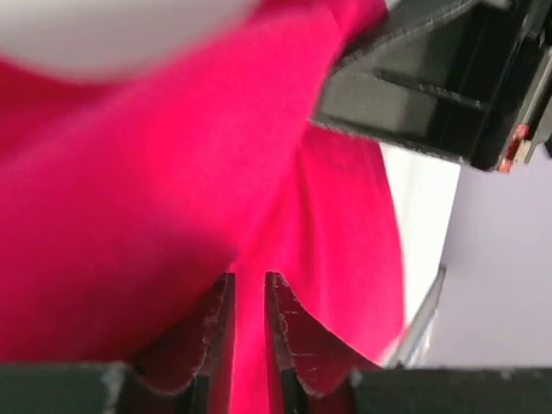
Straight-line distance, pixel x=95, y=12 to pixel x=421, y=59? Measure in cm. roughly 12.9 centimeters
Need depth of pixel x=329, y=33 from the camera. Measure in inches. roughly 6.9 inches
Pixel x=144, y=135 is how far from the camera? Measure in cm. roughly 12.4 centimeters
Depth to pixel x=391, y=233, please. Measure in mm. roughly 245 millimeters
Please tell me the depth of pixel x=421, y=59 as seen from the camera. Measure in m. roughly 0.193 meters
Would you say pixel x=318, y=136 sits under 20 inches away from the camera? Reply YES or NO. YES
